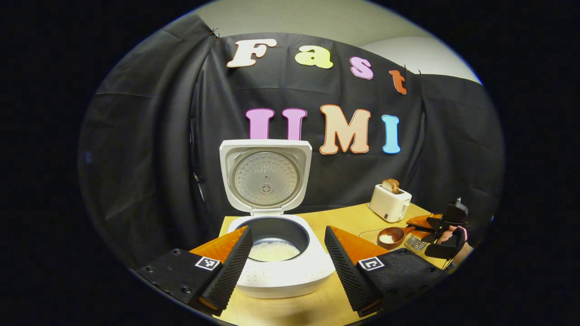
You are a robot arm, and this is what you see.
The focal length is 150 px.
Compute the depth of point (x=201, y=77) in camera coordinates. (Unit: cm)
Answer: Depth: 51.1 centimetres.
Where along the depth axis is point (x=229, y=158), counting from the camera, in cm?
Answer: The camera is 33.8 centimetres from point (x=229, y=158).
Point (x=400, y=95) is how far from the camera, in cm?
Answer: Roughly 64.6 centimetres.
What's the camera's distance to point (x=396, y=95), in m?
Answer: 0.650 metres from the camera.
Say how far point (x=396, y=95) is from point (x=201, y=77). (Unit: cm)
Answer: Around 117.7 centimetres, point to point.
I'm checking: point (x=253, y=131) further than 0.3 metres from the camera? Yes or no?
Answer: yes
